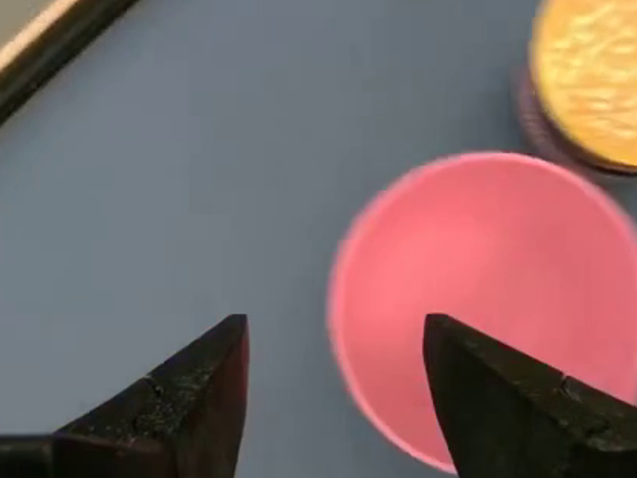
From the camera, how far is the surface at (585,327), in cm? I'd estimate 26.8cm.
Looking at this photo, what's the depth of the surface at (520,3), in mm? 366mm from the camera.
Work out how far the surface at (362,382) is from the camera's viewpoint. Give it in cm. Close to 24.0cm.
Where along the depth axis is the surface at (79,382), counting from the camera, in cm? Around 34.7cm.
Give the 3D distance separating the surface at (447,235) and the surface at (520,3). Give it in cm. Somewhere around 20.0cm.
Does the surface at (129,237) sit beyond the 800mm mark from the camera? No
